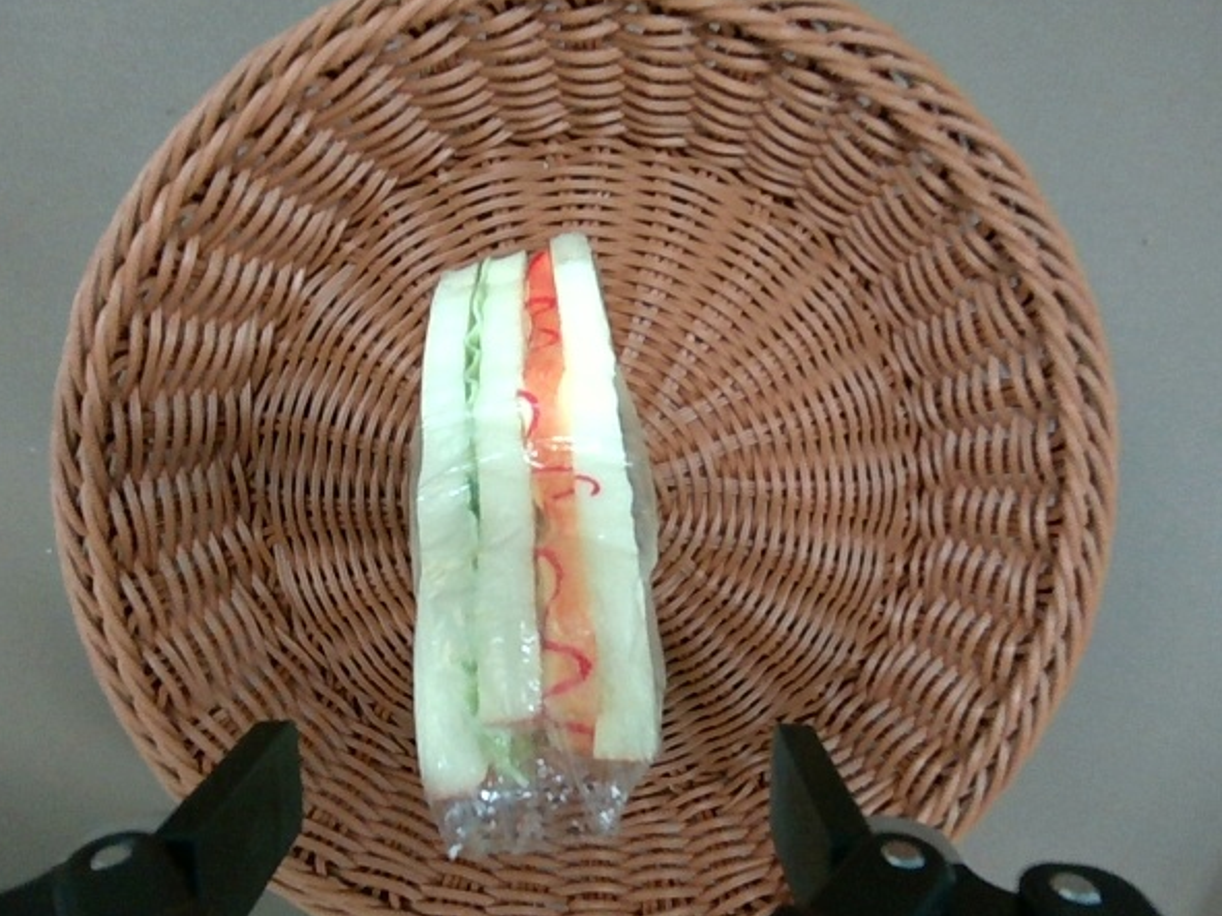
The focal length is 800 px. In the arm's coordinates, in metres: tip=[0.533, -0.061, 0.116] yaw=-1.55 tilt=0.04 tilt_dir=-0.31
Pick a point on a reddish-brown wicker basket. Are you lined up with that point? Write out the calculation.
Reddish-brown wicker basket: pixel (886, 406)
Spot straight below the gripper: (541, 736)
Error right in the picture ≈ 0.105 m
Error up in the picture ≈ 0.063 m
Picture right, in the arm's axes = (cos(yaw), sin(yaw)) = (cos(-1.55), sin(-1.55)) = (0.021, -1.000)
Picture up, in the arm's axes = (-sin(yaw), cos(yaw)) = (1.000, 0.021)
Move = error right · picture right + error up · picture up = 0.105 · (0.021, -1.000) + 0.063 · (1.000, 0.021) = (0.065, -0.104) m
Goal = tip + move = (0.533, -0.061) + (0.065, -0.104) = (0.598, -0.165) m
Distance to move = √(0.065² + (-0.104)²) = 0.123 m
Lined up (within 0.02 m)? 0.123 ≥ 0.02, so no
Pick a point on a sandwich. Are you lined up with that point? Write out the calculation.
Sandwich: pixel (530, 561)
Spot straight below the gripper: (541, 736)
Error right in the picture ≈ -0.002 m
Error up in the picture ≈ 0.035 m
Picture right, in the arm's axes = (cos(yaw), sin(yaw)) = (cos(-1.55), sin(-1.55)) = (0.021, -1.000)
Picture up, in the arm's axes = (-sin(yaw), cos(yaw)) = (1.000, 0.021)
Move = error right · picture right + error up · picture up = -0.002 · (0.021, -1.000) + 0.035 · (1.000, 0.021) = (0.035, 0.003) m
Goal = tip + move = (0.533, -0.061) + (0.035, 0.003) = (0.568, -0.058) m
Distance to move = √(0.035² + 0.003²) = 0.035 m
Lined up (within 0.02 m)? 0.035 ≥ 0.02, so no
